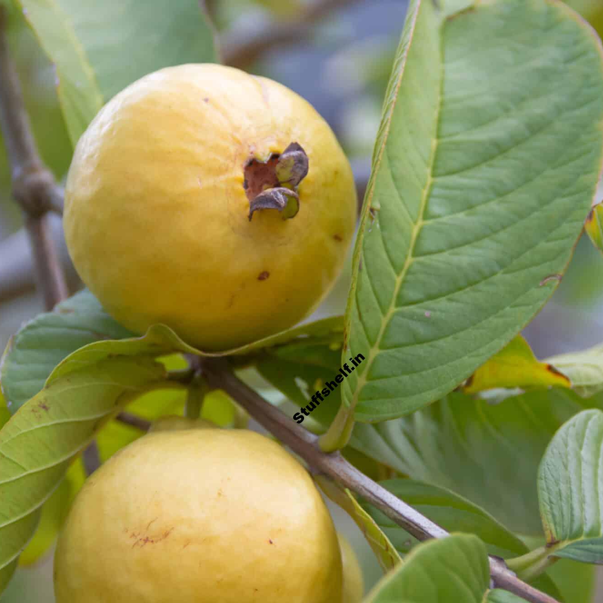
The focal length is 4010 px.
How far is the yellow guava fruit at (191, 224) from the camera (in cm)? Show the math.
Edges: (62, 213), (356, 213)
True span: about 6.3 cm
Span in the image = 356 - 62 = 294 px
Distance from the camera = focal length * true span / span in the image = 4010 * 6.3 / 294 = 85.9 cm
